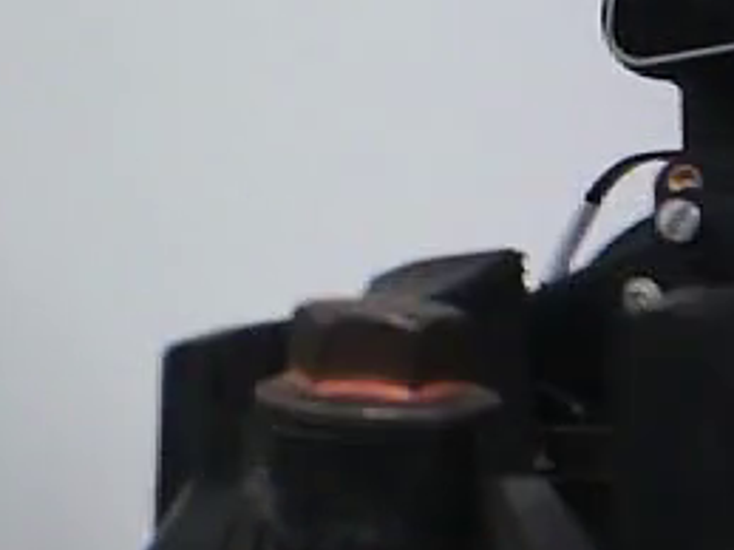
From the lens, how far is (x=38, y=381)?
0.827 meters

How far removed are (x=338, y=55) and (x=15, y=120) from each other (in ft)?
0.656

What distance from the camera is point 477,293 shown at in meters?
0.175

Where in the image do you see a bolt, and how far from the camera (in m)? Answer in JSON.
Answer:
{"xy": [375, 355], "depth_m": 0.114}

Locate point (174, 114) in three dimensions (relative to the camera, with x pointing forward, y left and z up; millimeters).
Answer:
(755, 105, 87)

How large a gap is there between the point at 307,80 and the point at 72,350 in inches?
8.71

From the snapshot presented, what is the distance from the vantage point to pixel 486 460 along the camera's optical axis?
11.2cm

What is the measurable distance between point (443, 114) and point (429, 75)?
2.1 centimetres

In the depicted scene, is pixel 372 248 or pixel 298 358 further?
pixel 372 248

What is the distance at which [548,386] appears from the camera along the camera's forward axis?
7.70 inches

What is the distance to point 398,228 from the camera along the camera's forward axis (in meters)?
0.720

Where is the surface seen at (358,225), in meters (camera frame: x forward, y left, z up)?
(0.727, 0.004, 0.026)

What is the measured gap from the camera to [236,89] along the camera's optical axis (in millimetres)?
739

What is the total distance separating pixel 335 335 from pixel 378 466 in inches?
0.53

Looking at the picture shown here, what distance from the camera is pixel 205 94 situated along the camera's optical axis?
74.6cm

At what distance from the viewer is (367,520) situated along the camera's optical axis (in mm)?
106

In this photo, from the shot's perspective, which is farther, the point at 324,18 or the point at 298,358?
the point at 324,18
